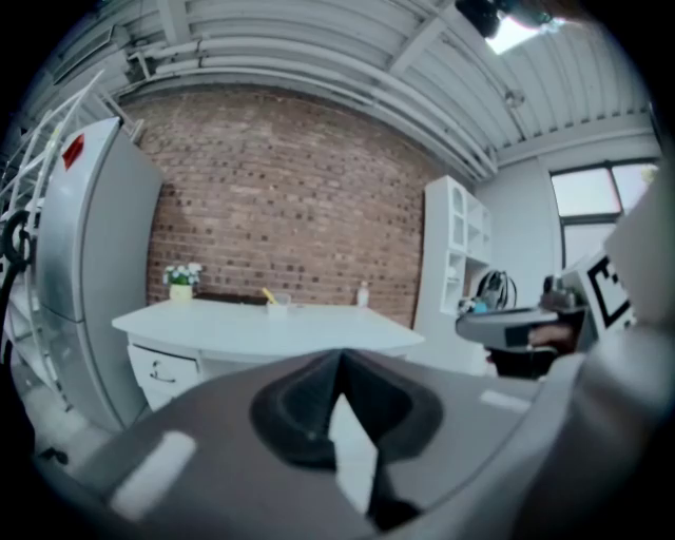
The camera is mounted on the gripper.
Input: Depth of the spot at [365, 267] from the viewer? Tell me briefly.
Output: The camera sees the spot at [365, 267] at a depth of 1.184 metres.
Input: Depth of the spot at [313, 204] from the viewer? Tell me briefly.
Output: The camera sees the spot at [313, 204] at a depth of 1.024 metres.
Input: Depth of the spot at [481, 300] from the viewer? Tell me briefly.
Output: The camera sees the spot at [481, 300] at a depth of 1.140 metres.
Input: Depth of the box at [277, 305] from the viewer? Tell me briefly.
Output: The camera sees the box at [277, 305] at a depth of 0.683 metres.
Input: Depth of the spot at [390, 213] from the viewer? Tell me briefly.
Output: The camera sees the spot at [390, 213] at a depth of 1.254 metres.
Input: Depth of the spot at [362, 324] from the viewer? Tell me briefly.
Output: The camera sees the spot at [362, 324] at a depth of 0.751 metres.
